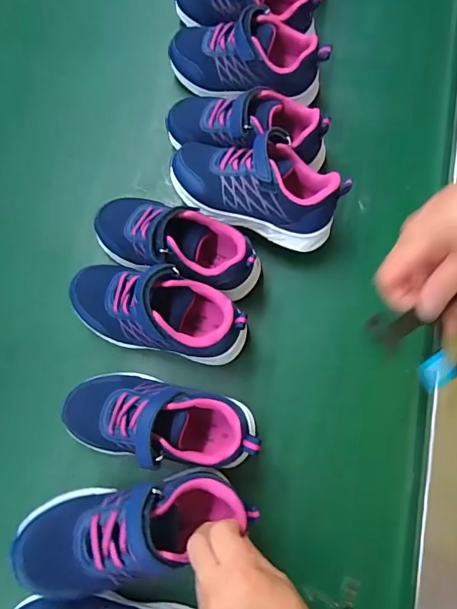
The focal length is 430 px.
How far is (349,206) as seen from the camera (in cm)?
46.3

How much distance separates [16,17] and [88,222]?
0.997ft

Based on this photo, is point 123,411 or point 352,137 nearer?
point 123,411

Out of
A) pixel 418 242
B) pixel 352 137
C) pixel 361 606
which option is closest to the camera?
pixel 418 242

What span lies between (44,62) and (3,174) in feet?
0.517

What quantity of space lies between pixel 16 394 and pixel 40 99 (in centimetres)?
35.0

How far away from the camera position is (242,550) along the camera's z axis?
0.932 ft

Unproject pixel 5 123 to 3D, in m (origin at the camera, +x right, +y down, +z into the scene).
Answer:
(-0.255, -0.207, 0.497)

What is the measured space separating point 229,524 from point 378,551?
16.5 cm

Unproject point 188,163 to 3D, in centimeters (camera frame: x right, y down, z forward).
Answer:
(-3.9, -13.8, 42.6)

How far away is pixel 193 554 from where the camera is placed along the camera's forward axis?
0.302 metres

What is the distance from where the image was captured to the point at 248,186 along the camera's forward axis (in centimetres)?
40.1

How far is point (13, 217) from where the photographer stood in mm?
496

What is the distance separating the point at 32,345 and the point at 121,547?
0.282m

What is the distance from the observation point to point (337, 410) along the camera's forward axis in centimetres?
40.9

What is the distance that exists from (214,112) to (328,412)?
0.320 meters

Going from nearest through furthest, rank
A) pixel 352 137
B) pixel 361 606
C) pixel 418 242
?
pixel 418 242, pixel 361 606, pixel 352 137

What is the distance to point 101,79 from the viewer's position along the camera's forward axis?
53.1cm

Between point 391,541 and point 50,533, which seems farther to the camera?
point 391,541

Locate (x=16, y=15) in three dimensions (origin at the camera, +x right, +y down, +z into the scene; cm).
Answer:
(-27.3, -37.3, 56.1)

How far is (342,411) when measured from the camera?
0.409 meters

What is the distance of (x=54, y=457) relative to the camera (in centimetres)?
48.6

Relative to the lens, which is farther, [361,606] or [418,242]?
[361,606]
